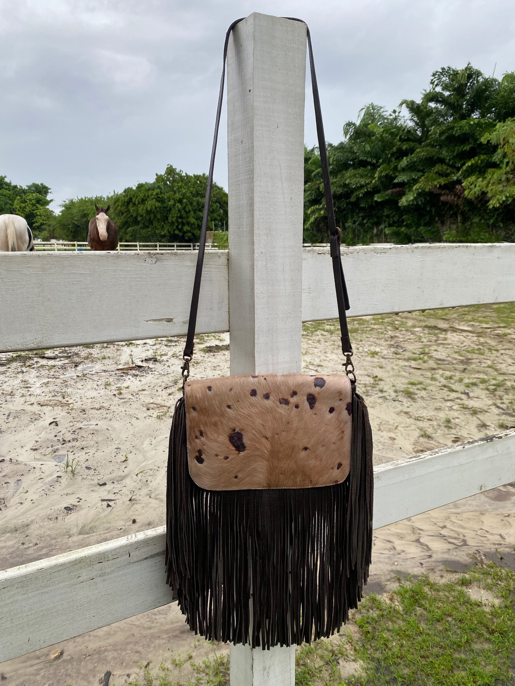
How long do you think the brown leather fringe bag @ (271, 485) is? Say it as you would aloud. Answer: ninety-three centimetres
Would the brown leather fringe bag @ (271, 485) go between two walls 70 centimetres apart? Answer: yes
